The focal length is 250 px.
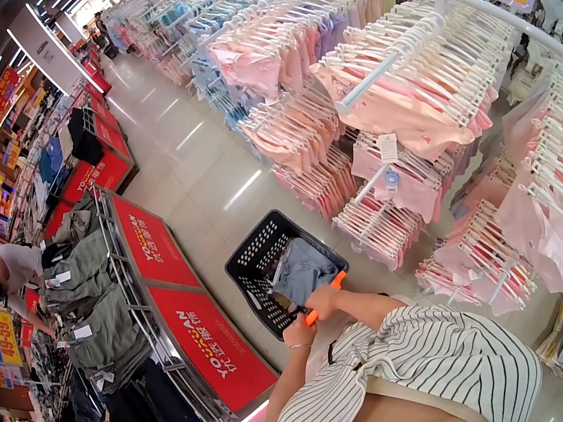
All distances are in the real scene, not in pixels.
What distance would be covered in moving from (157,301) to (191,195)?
128.4cm

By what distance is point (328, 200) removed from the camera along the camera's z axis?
1088 mm

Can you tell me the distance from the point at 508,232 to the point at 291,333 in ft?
1.787

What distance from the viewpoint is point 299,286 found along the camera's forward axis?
3.823ft

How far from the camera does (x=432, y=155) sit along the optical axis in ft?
1.295

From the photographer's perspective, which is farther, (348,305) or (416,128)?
(348,305)

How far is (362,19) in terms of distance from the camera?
0.513 m

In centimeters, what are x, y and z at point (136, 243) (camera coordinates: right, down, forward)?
(-83.0, 18.3, 125.3)

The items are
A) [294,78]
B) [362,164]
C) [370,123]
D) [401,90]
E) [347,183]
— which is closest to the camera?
[401,90]

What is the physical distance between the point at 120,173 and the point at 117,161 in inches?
4.97

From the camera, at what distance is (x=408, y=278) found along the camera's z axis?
1.322 meters

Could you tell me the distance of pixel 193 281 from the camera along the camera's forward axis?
1.471 meters

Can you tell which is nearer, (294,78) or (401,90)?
(401,90)

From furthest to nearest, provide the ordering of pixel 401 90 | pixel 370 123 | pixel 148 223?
pixel 148 223 → pixel 370 123 → pixel 401 90

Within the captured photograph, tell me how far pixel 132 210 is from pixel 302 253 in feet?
3.971

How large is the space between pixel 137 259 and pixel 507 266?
145.9 centimetres

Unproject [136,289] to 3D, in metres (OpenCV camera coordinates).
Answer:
(-0.685, 0.359, 0.992)

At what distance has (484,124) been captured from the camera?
279 mm

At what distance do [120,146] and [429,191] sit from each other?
2.881 m

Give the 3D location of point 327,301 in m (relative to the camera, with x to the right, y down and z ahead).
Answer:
(0.104, 0.218, 0.572)

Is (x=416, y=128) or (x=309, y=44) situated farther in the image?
(x=309, y=44)

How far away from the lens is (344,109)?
1.527 ft

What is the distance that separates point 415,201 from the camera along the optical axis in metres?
0.698
